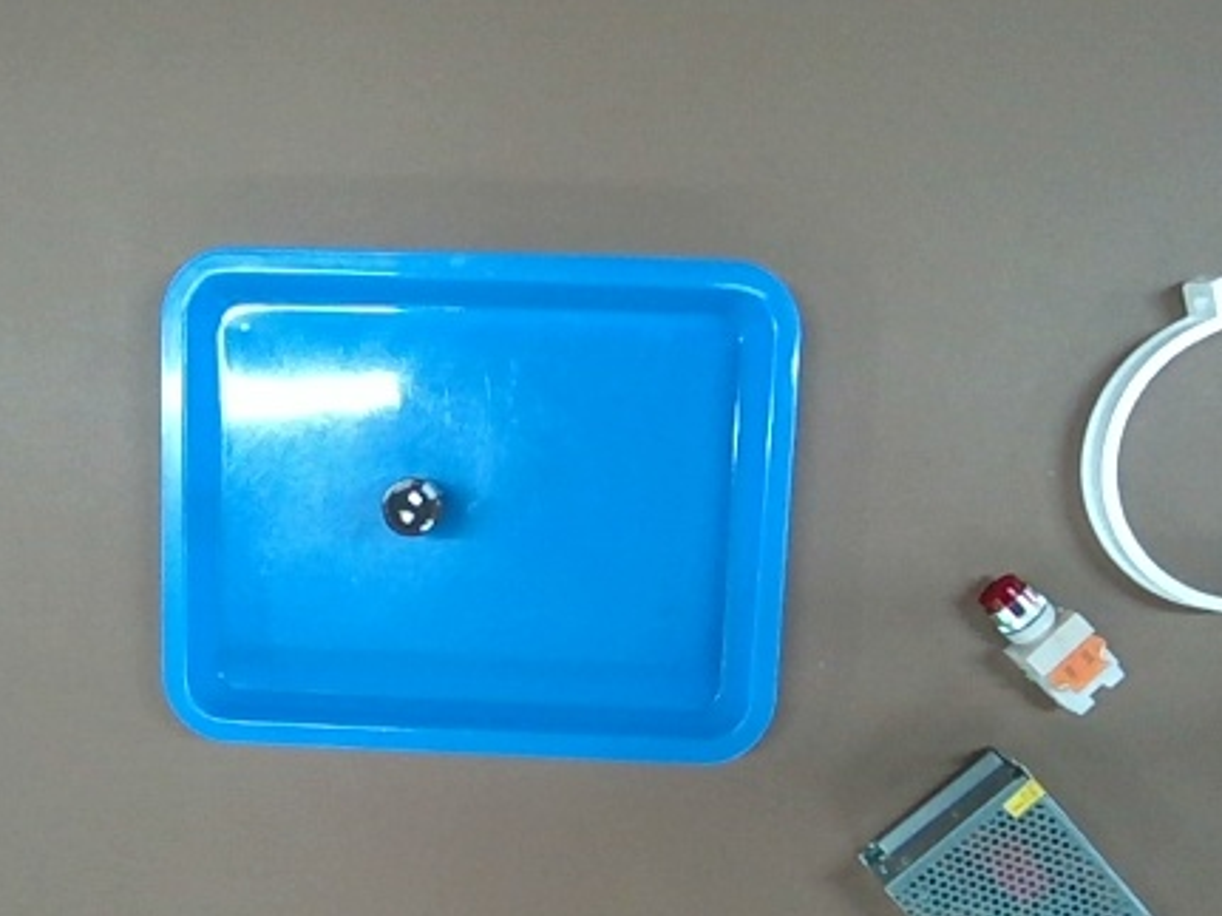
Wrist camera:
Prompt: Would the blue tray make it through a 18 cm-wide passage? Return a boolean.
Response: false

